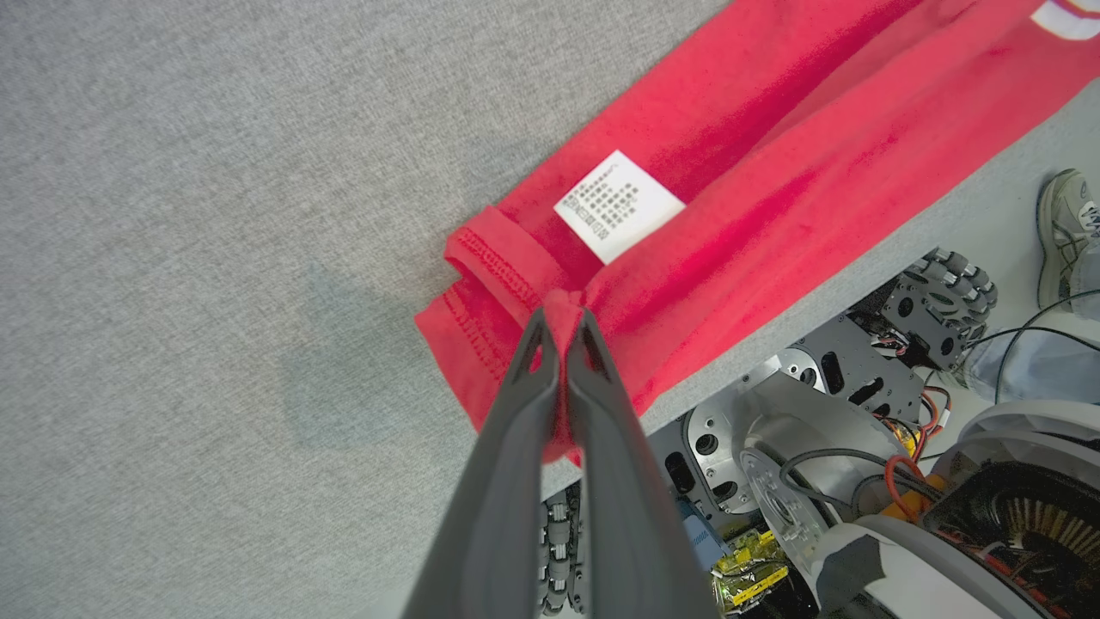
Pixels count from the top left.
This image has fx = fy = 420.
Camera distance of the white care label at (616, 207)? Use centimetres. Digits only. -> 13.1
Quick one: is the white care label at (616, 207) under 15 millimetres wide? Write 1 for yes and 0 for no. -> 0
